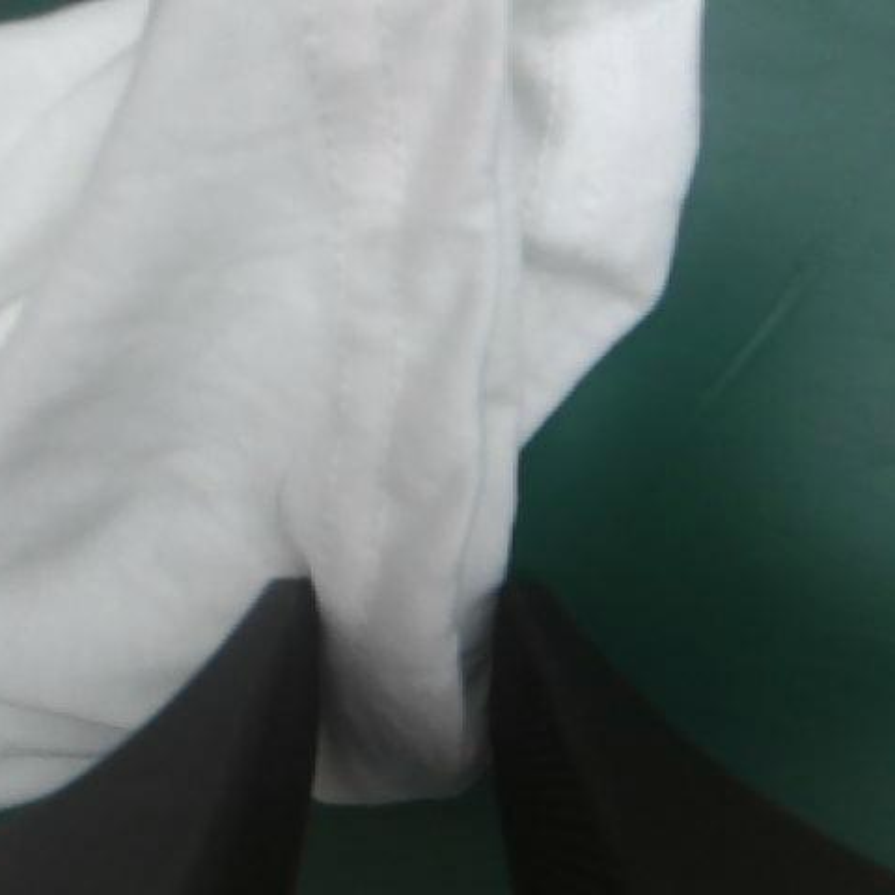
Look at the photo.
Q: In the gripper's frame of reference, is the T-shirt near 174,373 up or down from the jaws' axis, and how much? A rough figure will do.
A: up 3 centimeters
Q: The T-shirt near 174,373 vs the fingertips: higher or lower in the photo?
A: higher
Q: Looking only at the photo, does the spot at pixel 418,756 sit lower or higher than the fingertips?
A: lower
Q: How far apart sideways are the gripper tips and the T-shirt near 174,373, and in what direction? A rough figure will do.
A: left 3 centimeters
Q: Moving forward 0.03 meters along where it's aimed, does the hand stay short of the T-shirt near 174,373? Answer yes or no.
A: no
